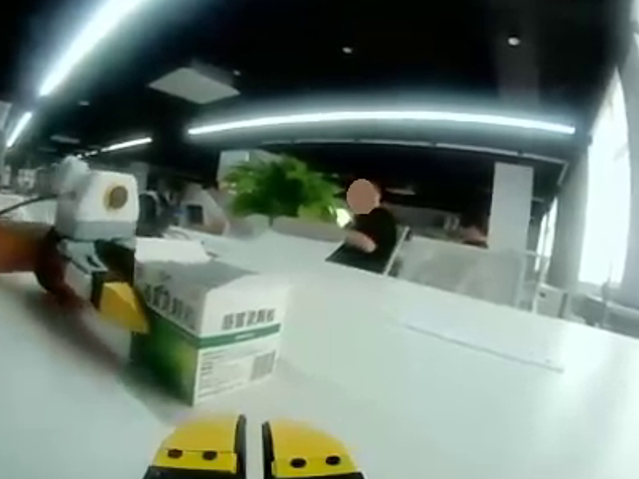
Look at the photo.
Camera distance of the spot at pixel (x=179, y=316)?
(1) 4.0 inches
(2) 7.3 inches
(2) 7.3 inches

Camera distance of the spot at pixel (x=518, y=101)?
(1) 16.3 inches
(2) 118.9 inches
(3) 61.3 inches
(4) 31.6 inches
(2) 118.9 inches

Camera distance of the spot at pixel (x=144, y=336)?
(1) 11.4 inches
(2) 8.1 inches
(2) 8.1 inches

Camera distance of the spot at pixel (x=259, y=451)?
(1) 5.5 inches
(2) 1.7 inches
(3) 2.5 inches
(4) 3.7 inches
(1) 5.5 inches

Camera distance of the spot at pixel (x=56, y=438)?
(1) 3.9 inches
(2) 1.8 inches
(1) 3.9 inches

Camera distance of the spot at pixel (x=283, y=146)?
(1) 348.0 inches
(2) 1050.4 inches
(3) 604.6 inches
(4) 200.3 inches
(4) 200.3 inches

